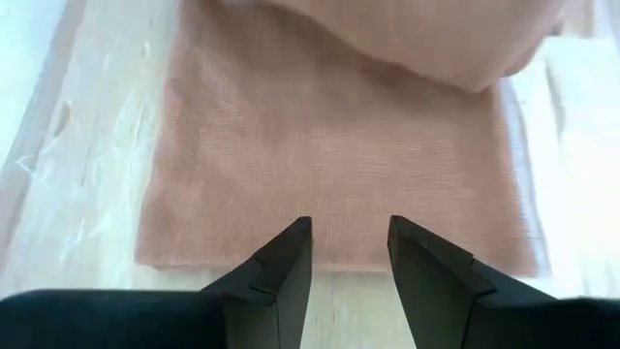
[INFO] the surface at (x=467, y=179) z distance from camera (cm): 16.2
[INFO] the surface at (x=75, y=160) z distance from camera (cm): 15.7
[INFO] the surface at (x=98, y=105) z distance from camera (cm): 16.6
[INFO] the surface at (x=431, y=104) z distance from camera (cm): 17.3
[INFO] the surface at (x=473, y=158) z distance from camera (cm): 16.5
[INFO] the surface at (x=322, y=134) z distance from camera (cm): 16.5
